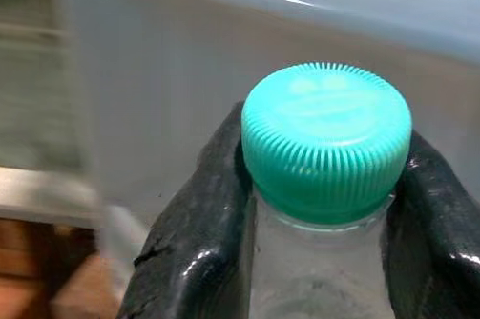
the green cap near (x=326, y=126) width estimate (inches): 1
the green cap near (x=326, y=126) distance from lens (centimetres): 7
